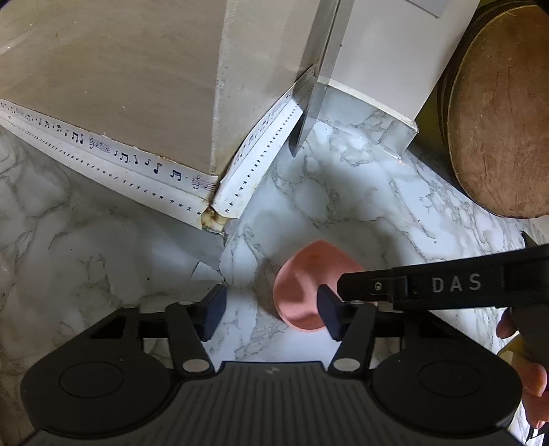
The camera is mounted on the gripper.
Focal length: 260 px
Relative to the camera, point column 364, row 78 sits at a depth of ten inches.
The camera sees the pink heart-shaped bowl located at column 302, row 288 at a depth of seven inches.
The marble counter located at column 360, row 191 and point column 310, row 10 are seven inches apart.
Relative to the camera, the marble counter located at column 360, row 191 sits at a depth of ten inches.
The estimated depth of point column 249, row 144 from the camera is seven inches.
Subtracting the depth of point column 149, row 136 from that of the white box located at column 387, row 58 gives four inches.
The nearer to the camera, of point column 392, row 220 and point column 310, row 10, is point column 310, row 10.
